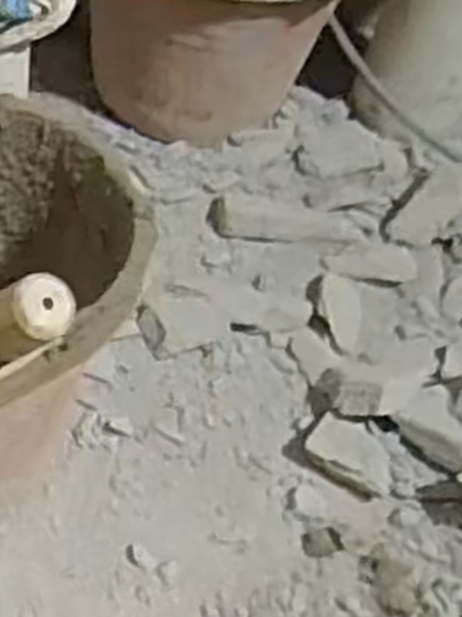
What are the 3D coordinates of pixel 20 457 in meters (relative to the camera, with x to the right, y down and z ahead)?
(-0.130, 0.092, 0.631)

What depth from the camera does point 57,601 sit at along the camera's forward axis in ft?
2.11

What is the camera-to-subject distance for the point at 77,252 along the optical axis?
0.71 m

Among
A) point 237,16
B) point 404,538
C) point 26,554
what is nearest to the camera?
point 26,554

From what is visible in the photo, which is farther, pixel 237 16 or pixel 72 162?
pixel 237 16

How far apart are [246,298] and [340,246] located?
0.13 m

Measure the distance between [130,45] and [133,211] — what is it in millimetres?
372

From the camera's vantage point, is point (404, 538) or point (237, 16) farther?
point (237, 16)

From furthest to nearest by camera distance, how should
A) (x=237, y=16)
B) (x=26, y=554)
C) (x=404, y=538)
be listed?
(x=237, y=16), (x=404, y=538), (x=26, y=554)

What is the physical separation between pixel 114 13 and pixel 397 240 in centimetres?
32.6

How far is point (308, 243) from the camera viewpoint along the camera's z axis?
0.94m

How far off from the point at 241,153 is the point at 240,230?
0.12 metres

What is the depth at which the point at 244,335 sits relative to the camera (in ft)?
2.74

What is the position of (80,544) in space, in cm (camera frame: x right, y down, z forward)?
(-10.0, 15.6, 67.8)

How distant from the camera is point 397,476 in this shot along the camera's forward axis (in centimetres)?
76.3

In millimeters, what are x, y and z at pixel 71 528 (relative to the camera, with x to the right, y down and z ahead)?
(-107, 147, 686)

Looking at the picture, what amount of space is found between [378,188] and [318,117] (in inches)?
4.37

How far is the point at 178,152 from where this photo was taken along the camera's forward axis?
101.7cm

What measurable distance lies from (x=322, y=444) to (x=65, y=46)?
527 mm

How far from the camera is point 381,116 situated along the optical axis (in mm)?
1073

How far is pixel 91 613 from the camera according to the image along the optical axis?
0.65 meters

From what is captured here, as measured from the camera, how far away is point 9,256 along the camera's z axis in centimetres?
73.6
